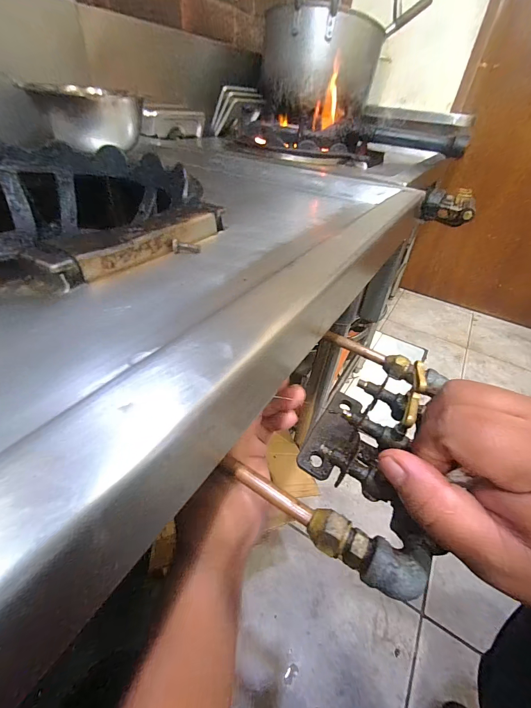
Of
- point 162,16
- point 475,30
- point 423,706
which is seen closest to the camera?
point 423,706

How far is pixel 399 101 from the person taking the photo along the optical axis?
145.6cm

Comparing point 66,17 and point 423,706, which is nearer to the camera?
point 66,17

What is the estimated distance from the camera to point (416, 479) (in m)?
0.144

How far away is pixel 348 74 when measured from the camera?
0.843 m

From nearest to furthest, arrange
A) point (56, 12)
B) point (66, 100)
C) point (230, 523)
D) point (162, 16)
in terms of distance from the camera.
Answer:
point (230, 523) < point (66, 100) < point (56, 12) < point (162, 16)

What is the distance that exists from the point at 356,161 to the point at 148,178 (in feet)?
1.438

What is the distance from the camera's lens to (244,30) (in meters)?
0.897

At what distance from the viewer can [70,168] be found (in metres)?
0.405

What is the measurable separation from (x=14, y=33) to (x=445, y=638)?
4.366 ft

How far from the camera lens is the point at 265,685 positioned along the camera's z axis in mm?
578

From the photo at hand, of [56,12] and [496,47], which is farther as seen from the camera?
[496,47]

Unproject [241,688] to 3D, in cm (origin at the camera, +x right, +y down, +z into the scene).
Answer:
(-4.2, 57.5, 53.4)

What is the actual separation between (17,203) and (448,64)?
175.6 cm

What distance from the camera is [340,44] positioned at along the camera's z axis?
79.8 centimetres

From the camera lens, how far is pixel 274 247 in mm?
244

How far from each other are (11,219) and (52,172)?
0.266ft

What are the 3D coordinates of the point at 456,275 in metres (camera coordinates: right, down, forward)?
(1.196, -0.491, 1.943)

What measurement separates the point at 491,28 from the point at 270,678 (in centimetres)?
221.1

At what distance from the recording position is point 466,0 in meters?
1.201

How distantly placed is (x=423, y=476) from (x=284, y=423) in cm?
10.5

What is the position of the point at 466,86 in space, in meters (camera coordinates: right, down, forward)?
(0.868, -1.155, 1.340)

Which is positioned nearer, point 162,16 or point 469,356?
point 162,16
